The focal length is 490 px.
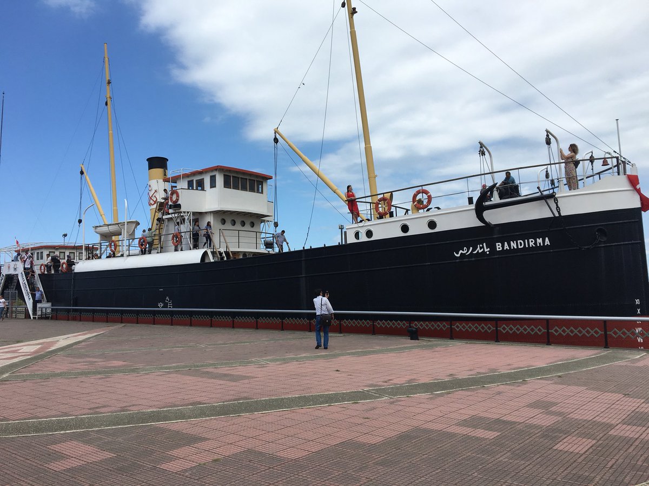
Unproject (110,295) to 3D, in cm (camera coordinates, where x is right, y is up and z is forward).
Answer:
(-1058, -261, 2423)

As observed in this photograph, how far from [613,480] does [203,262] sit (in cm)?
1792

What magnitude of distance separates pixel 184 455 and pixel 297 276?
40.2ft

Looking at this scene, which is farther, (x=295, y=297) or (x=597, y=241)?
(x=295, y=297)

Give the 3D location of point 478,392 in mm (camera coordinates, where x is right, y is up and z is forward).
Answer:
(2107, -2055, 6711)

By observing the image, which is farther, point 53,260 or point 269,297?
point 53,260

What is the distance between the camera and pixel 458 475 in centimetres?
392

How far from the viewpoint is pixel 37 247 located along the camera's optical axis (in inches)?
1570

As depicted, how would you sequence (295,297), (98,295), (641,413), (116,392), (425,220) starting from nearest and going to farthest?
(641,413) → (116,392) → (425,220) → (295,297) → (98,295)

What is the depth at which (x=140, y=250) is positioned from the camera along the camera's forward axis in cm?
2427

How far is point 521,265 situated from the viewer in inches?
481

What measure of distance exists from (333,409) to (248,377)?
8.84ft

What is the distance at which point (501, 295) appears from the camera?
12.5 m

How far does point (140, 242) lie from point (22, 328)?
6.23 meters

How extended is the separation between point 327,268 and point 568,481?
40.1ft

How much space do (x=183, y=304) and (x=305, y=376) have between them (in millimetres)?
13754

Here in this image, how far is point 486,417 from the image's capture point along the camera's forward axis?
5531 mm

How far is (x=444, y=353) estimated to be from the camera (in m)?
10.3

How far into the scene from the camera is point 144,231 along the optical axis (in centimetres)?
2470

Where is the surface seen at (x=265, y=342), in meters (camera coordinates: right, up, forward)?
(-1.62, -2.71, 13.39)

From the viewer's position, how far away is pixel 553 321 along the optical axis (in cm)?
1142

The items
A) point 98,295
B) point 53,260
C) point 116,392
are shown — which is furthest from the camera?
point 53,260

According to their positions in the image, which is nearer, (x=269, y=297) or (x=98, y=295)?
(x=269, y=297)
